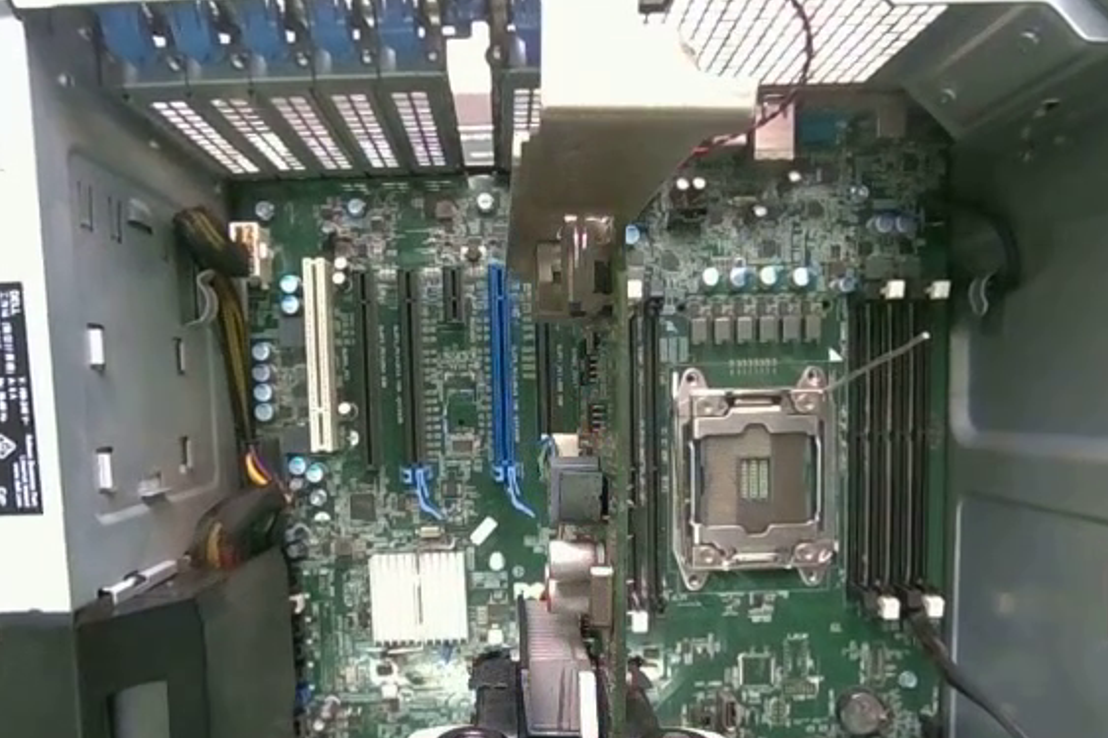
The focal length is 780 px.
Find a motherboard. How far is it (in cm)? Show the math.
Position in the image: (766, 483)
Opposite edges: (262, 440), (943, 440)
Apparent size = 943 − 262 = 681 px
Real size ≈ 31.4 cm
Distance = focal length × real size ÷ apparent size = 780 × 31.4 ÷ 681 = 36.0 cm
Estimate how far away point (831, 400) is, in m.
0.356
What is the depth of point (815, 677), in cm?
36.8
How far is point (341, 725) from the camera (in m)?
0.367
